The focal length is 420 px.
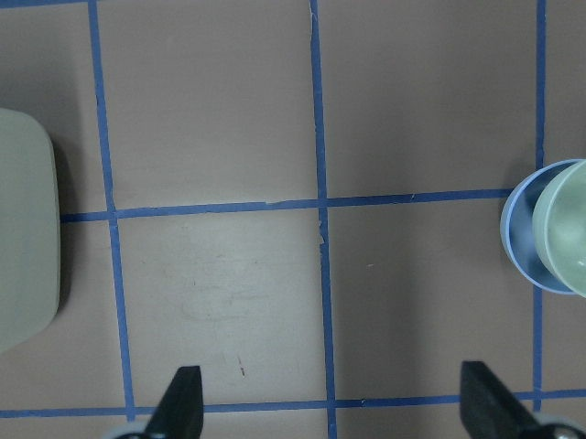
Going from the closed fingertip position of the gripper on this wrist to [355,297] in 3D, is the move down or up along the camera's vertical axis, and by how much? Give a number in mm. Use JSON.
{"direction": "down", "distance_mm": 31}

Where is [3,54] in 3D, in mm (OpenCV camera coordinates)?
(-328, -187, 473)

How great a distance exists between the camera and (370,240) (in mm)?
483

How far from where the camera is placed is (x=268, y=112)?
0.472 m

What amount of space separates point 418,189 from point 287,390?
0.280 meters

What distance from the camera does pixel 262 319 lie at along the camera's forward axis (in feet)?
1.627

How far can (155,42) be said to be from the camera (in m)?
0.467

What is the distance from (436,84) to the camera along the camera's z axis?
18.25 inches

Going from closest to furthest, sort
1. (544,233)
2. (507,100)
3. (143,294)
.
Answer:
(544,233)
(507,100)
(143,294)

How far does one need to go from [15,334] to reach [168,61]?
0.320 metres

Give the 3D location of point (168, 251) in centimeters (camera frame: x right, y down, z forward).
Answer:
(-14.6, 3.5, 49.1)

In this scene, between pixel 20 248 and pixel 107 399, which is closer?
pixel 20 248

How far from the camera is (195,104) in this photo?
1.552ft

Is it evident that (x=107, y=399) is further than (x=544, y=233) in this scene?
Yes

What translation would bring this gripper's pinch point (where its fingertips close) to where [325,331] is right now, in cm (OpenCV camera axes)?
(2.3, 7.2, 33.5)

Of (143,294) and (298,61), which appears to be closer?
(298,61)

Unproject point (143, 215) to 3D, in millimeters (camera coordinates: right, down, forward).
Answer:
(-174, -7, 487)

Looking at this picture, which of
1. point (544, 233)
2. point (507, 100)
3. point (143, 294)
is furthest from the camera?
point (143, 294)

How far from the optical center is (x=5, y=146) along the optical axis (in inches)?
15.87

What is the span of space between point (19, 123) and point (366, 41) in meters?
0.373

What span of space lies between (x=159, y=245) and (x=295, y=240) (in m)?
0.157

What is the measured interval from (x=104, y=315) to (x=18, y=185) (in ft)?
0.576

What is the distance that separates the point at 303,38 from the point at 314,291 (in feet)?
0.925

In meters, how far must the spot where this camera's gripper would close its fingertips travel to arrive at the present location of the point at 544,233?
0.329

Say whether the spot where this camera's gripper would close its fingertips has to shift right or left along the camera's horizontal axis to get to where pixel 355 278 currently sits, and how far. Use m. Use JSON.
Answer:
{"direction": "right", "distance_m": 0.057}

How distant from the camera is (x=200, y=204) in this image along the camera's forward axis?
0.484 m

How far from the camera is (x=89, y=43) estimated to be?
0.469 metres
